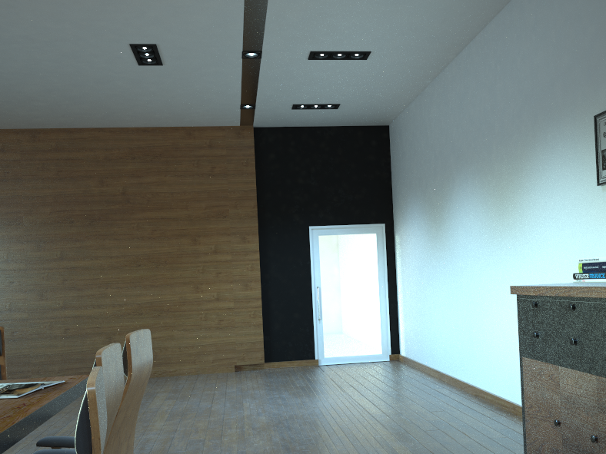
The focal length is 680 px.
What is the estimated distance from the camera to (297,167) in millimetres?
10640

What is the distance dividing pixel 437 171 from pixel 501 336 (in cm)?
261

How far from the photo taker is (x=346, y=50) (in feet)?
23.8

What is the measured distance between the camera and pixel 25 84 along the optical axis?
8.09 m

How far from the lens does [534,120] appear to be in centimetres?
565

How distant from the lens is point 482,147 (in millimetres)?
6846

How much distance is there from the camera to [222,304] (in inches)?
404

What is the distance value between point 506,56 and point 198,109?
4592 mm

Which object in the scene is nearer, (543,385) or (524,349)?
(543,385)

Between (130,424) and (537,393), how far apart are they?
93.3 inches

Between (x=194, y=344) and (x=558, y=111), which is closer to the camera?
(x=558, y=111)

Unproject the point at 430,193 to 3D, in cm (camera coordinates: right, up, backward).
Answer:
(163, 42, -870)

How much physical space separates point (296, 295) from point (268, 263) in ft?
2.17

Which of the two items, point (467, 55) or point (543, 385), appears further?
point (467, 55)

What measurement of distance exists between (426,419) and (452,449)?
44.0 inches

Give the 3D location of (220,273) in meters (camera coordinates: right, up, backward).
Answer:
(-1.24, -0.71, -10.29)

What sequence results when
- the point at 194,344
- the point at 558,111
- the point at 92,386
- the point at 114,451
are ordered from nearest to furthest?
the point at 92,386 → the point at 114,451 → the point at 558,111 → the point at 194,344

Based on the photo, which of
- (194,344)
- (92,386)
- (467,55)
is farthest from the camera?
(194,344)

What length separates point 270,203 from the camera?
10553mm

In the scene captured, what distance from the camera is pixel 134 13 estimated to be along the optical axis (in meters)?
6.14

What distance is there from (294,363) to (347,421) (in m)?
4.19

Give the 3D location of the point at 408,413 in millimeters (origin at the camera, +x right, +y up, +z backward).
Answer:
(1016, -1796, -6403)

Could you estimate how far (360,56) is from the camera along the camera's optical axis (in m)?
7.48
